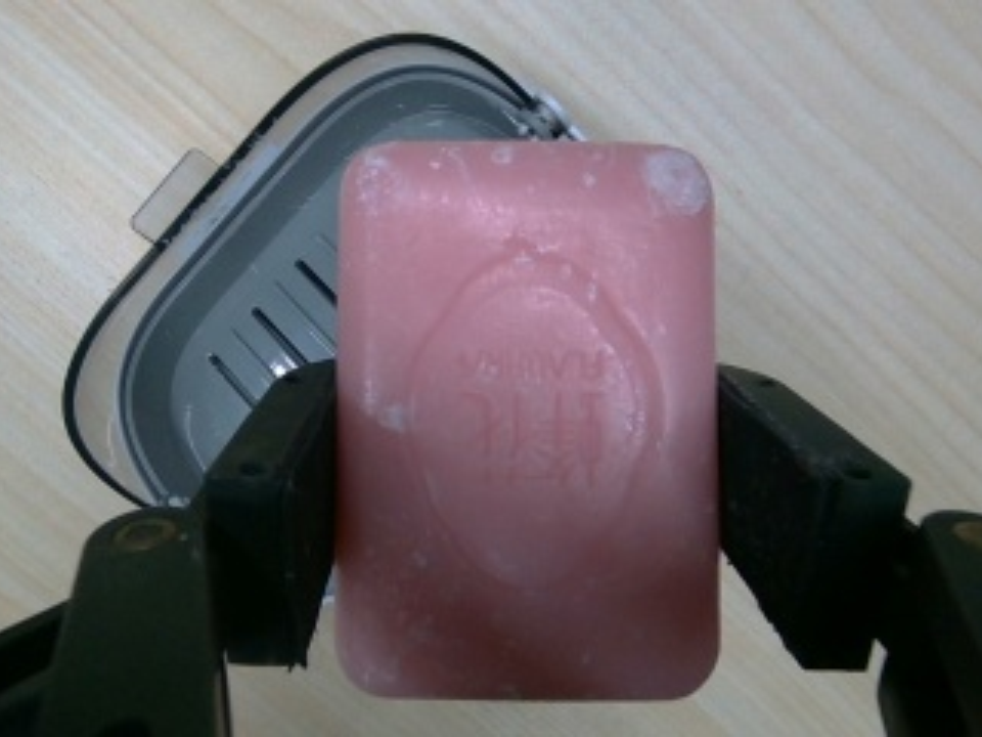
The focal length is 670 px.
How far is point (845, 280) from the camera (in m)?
0.192
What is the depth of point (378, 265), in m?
0.084
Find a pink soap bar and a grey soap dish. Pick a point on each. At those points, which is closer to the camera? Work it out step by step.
Pink soap bar: pixel (529, 351), depth: about 8.4 cm
Grey soap dish: pixel (216, 317), depth: about 17.0 cm
Depths: 8.4 < 17.0
Closer to the camera: pink soap bar
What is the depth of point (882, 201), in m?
0.189
